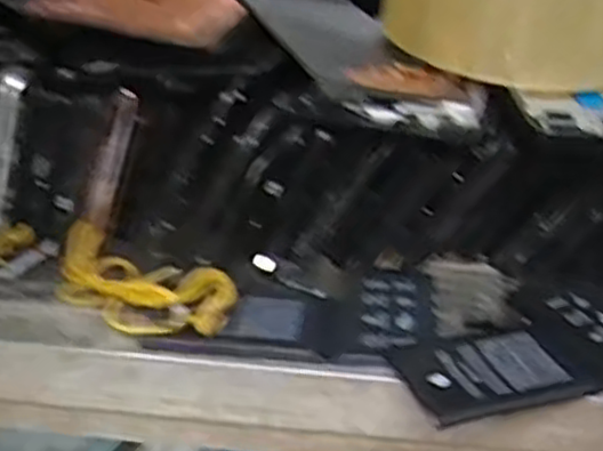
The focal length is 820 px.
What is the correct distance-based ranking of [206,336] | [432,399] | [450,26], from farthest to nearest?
[450,26] > [206,336] > [432,399]

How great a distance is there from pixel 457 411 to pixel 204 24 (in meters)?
0.18

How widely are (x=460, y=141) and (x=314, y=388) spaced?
4.11 inches

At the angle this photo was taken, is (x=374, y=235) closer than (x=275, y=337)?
No

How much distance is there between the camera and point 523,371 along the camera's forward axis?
10.78 inches

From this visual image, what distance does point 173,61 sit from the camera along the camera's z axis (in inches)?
12.14

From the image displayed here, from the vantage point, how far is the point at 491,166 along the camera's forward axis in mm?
316

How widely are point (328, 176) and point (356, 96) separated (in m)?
0.04

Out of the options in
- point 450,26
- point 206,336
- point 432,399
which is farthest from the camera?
point 450,26

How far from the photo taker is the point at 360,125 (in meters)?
0.30

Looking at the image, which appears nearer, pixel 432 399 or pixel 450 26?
pixel 432 399

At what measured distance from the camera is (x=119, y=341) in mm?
293

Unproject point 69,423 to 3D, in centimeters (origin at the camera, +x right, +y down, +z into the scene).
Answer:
(-8.5, 7.2, 31.0)

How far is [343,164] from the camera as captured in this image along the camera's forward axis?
318mm

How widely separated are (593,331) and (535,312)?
2.3cm

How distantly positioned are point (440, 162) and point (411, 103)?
0.084 ft

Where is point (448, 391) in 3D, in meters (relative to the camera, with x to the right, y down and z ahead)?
(0.047, 0.053, 0.264)

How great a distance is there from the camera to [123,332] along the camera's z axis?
0.975 feet

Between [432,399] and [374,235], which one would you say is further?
[374,235]

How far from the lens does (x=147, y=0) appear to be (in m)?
0.35

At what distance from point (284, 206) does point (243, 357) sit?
0.246 ft

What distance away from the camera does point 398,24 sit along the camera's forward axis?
0.34 meters

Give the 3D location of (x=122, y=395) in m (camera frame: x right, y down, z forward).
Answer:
(-0.063, 0.060, 0.298)
